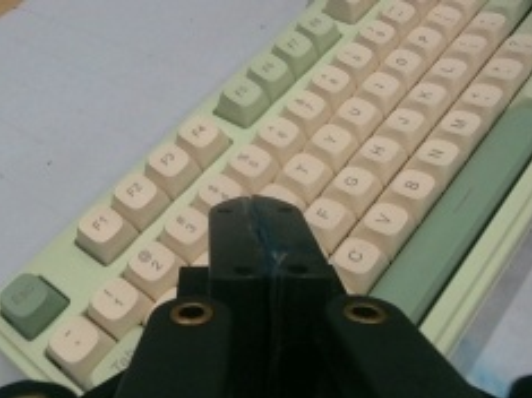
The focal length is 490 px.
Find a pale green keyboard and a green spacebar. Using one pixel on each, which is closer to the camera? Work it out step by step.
Pale green keyboard: at (406, 118), depth ≈ 19.7 cm
Green spacebar: at (413, 281), depth ≈ 16.0 cm
Depths: 16.0 < 19.7
Closer: green spacebar
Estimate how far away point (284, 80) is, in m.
0.218
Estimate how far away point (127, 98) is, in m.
0.290
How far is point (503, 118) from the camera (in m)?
0.193
